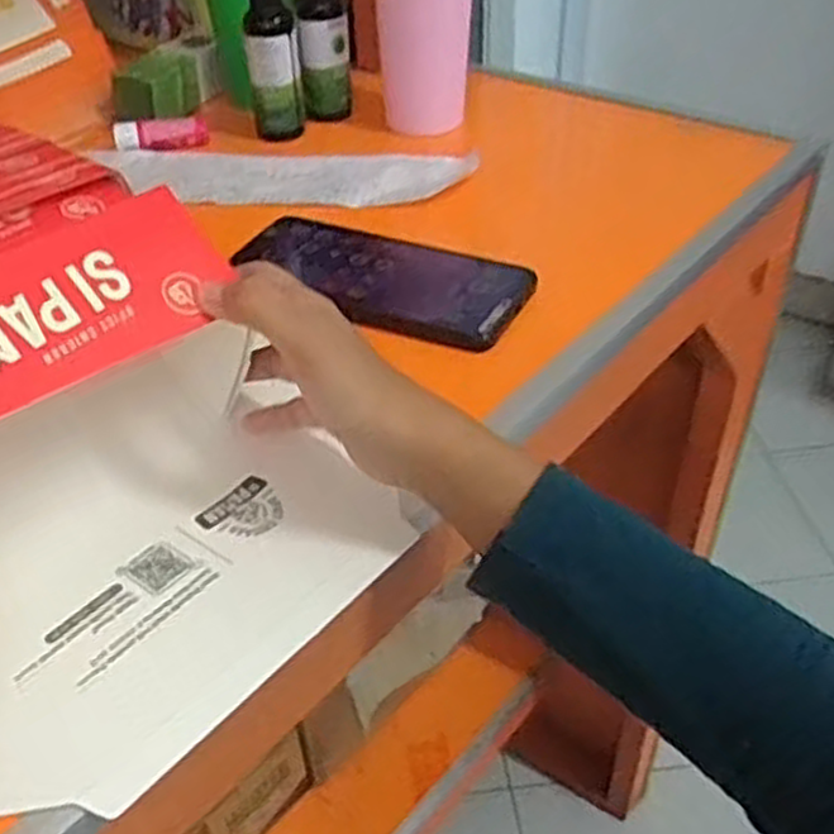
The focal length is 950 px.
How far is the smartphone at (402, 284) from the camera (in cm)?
54.5
